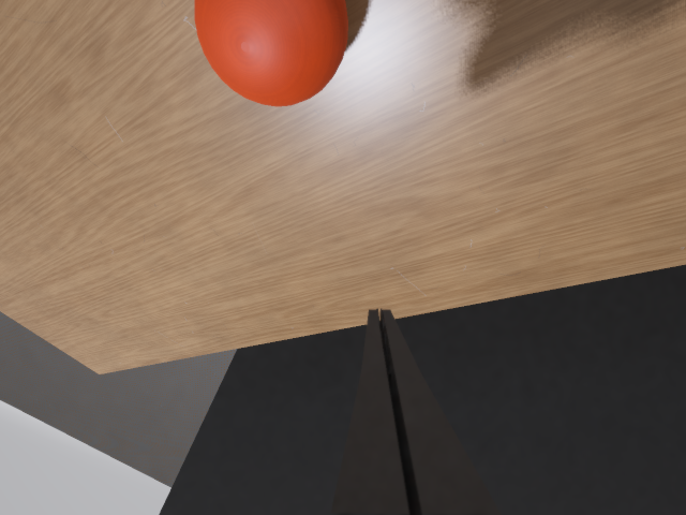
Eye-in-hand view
Could you work out the distance between the ball near (273,45) and the surface at (610,382), in inches? A rough figure will do.
=> The vector from the ball near (273,45) to the surface at (610,382) has a length of 21in.
Could you work out the distance between the surface at (404,18) and the surface at (489,130), in inches? A rough figure will do.
=> The vector from the surface at (404,18) to the surface at (489,130) has a length of 3in.
Could you work out the distance between the surface at (505,56) and the surface at (597,149), in inches? A rough figure will do.
=> The vector from the surface at (505,56) to the surface at (597,149) has a length of 3in.
